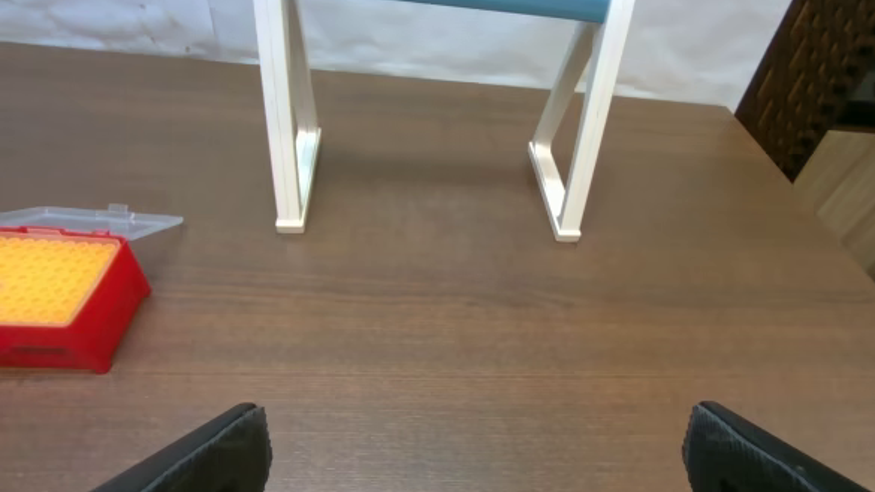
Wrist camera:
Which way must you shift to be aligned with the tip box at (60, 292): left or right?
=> Left.
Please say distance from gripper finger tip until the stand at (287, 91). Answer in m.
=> ~0.388 meters.
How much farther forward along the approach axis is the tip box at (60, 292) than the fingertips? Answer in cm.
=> ~21.0 centimeters.
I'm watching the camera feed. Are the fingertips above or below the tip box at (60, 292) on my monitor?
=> Below.
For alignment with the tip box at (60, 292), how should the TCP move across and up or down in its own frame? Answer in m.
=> Left 0.291 meters and down 0.103 meters.
